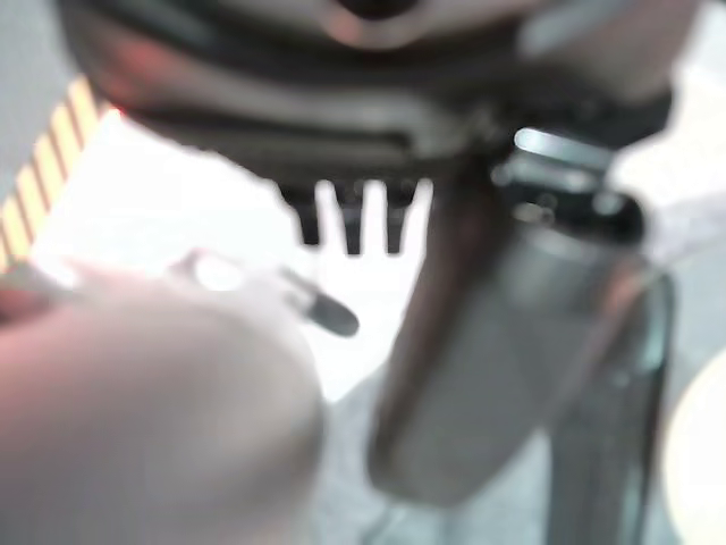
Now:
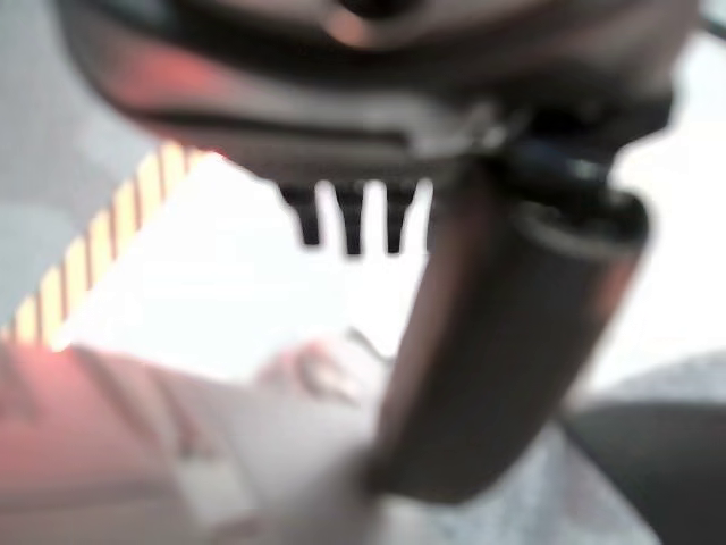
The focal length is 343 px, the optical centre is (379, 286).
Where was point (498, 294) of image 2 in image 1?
on the gripper
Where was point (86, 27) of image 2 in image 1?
on the gripper
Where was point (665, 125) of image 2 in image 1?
on the gripper
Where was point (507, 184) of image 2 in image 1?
on the gripper
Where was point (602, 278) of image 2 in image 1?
on the gripper
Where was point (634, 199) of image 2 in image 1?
on the gripper
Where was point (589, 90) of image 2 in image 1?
on the gripper
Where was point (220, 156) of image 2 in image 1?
on the gripper
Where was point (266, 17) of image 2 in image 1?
on the gripper
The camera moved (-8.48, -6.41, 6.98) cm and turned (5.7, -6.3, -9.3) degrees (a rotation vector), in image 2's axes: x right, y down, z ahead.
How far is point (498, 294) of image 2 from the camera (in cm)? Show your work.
In image 1: it moves with the camera, so can't triangulate
Estimated depth ≈ 5.5 cm
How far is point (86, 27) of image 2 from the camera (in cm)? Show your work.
In image 1: it moves with the camera, so can't triangulate
Estimated depth ≈ 3.6 cm
